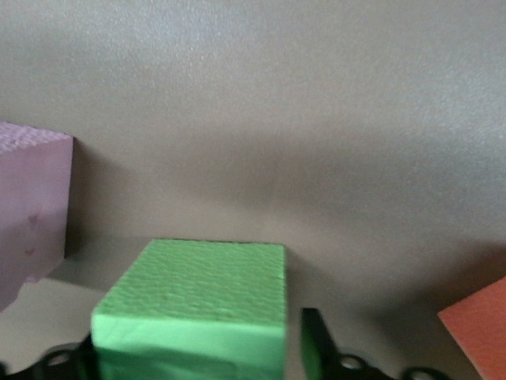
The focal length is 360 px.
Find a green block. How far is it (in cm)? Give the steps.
Position in the image: (193, 325)
Endpoints: (91, 326), (285, 326)
Apparent size = 285 - 91 = 194 px
Actual size: about 6.0 cm
Depth = focal length * actual size / apparent size = 360 * 6.0 / 194 = 11.1 cm
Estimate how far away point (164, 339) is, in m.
0.11
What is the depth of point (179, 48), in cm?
14.2
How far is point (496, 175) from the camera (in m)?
0.15
